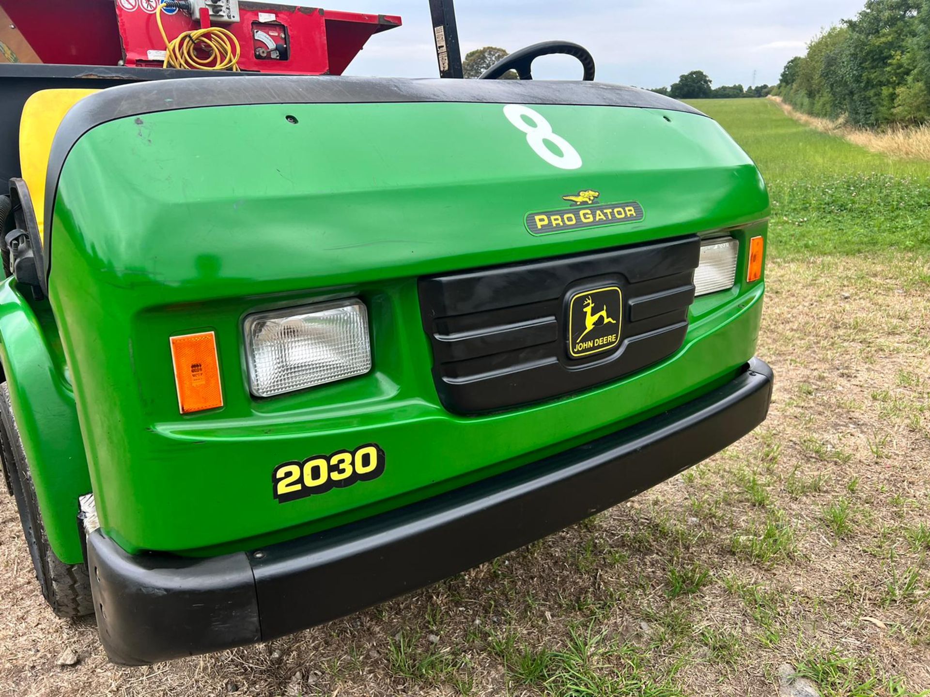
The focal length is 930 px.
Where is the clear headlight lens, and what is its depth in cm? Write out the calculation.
Location: (307, 347)
Edge pixels: (247, 360), (367, 331)
Size in the image = sqrt((367 - 247)^2 + (360 - 331)^2) = 123 px
Real size: about 16.9 cm
Distance from the camera = focal length * real size / size in the image = 930 * 16.9 / 123 = 127.8 cm
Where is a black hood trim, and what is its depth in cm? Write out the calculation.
Location: (319, 95)
Edge pixels: (58, 128), (696, 109)
Size in the image = sqrt((696 - 58)^2 + (128 - 109)^2) = 638 px
Real size: about 94.3 cm
Distance from the camera = focal length * real size / size in the image = 930 * 94.3 / 638 = 137.5 cm
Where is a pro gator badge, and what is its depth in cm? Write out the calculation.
Location: (583, 214)
Edge pixels: (526, 221), (642, 206)
Size in the image = sqrt((642 - 526)^2 + (221 - 206)^2) = 117 px
Real size: about 18.2 cm
Distance from the camera = focal length * real size / size in the image = 930 * 18.2 / 117 = 144.7 cm
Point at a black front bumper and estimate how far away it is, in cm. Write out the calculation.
Location: (399, 540)
Edge pixels: (101, 638), (762, 419)
Size in the image = sqrt((762 - 101)^2 + (638 - 419)^2) = 696 px
Real size: about 97.7 cm
Distance from the camera = focal length * real size / size in the image = 930 * 97.7 / 696 = 130.5 cm
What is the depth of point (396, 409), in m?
1.332
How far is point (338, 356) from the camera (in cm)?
130.3
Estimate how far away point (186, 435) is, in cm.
119.0
